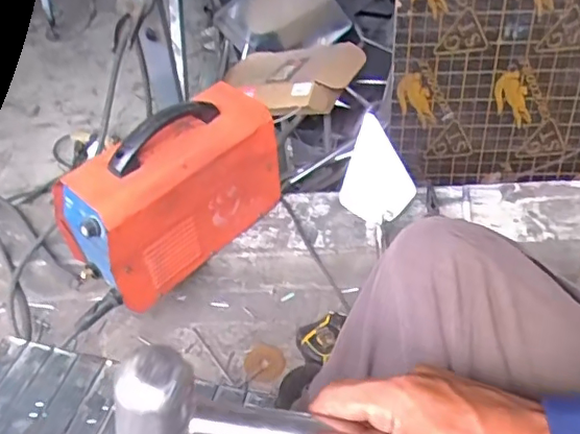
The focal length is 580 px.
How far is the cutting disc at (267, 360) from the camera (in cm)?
93.0
